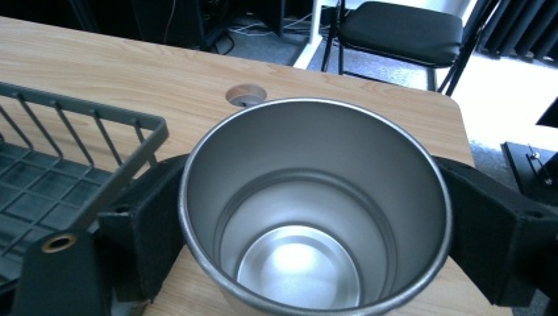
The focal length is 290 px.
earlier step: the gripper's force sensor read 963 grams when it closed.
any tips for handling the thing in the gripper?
keep it upright and grip the sides firmly but gently so it doesn't slip or dent.

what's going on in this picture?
a gripper is holding an empty metal cup over a wooden table, with a wire basket to the left and a black folding chair in the background.

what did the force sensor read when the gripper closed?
963 grams

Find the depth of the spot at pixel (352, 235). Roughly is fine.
121 mm

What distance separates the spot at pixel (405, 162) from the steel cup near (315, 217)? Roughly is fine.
50 mm

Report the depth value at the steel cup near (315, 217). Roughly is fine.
128 mm

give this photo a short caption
gripper holding a metal cup

